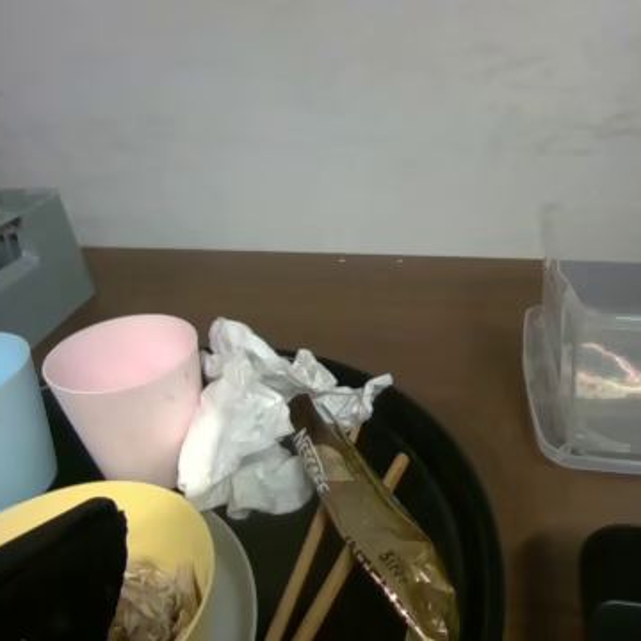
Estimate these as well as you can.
If the image is given a quarter turn clockwise, would the gold-brown wrapper end up above or below the pink cup?
Options: above | below

below

After a horizontal flip of this frame, like a selfie preview, where would the pink cup appear: right or left?
Options: right | left

right

